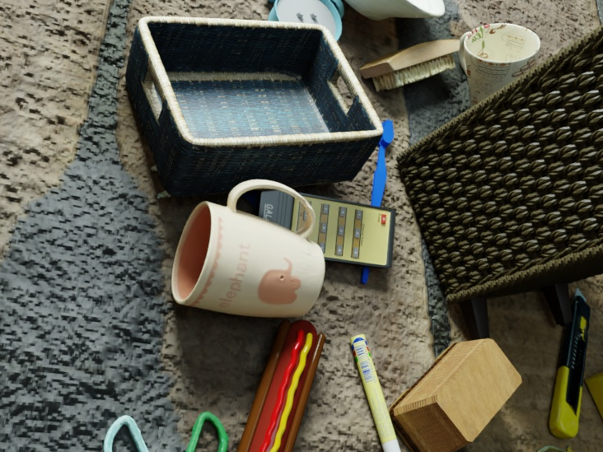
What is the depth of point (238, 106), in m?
0.627
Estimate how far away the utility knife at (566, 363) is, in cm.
78.7
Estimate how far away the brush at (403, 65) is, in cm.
82.7
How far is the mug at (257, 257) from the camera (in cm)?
60.3
